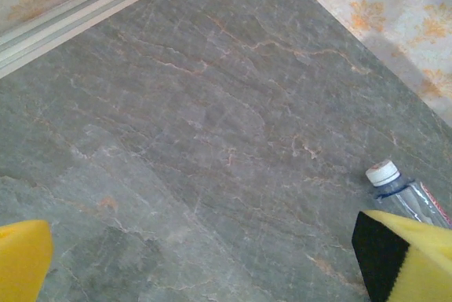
Question: I'm curious how long the white cap is. In mm, please.
Answer: Approximately 32 millimeters.

